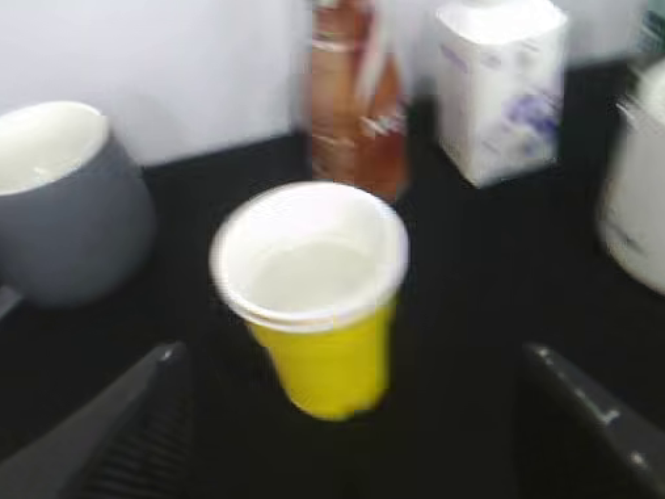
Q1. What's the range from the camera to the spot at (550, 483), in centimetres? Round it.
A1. roughly 10 centimetres

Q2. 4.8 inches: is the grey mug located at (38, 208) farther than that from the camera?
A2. yes

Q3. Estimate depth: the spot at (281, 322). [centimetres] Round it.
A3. roughly 22 centimetres

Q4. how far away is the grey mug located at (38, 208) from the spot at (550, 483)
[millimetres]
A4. roughly 273 millimetres

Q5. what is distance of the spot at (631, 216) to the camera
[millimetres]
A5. roughly 303 millimetres

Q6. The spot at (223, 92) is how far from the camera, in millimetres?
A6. roughly 420 millimetres

